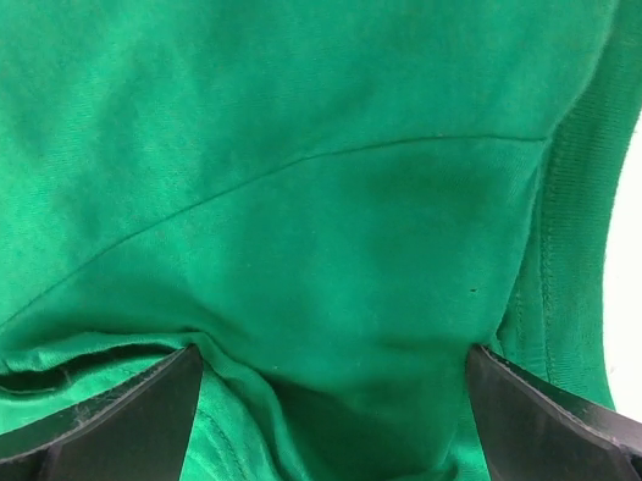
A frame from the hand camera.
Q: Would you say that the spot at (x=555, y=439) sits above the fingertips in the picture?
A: No.
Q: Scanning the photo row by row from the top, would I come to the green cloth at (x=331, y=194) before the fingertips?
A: Yes.
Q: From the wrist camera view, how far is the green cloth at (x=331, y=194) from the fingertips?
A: Approx. 2.0 inches.
